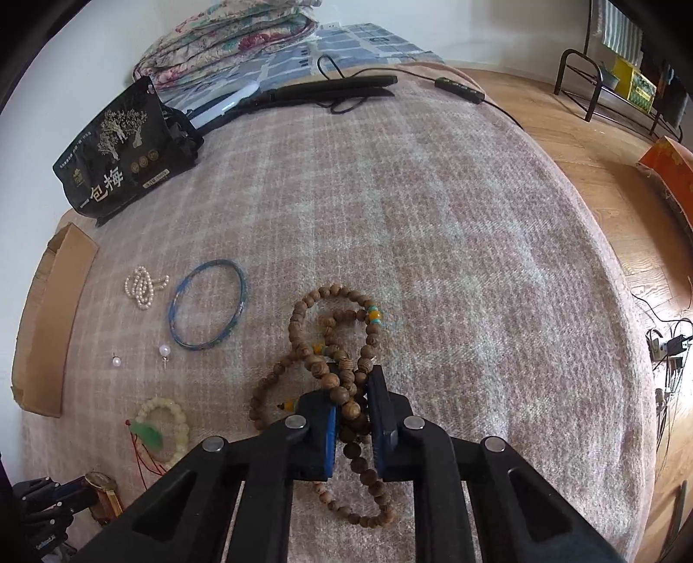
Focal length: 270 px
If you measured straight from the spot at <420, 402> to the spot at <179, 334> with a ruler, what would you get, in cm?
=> Somewhere around 16.6 cm.
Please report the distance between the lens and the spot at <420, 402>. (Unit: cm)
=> It's 12.6 cm away.
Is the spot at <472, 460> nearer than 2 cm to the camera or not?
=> No
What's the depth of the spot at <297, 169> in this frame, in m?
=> Its depth is about 0.213 m.
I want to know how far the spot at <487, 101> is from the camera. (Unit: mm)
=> I'd say 233 mm.
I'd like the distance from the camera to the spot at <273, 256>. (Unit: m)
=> About 0.176 m.
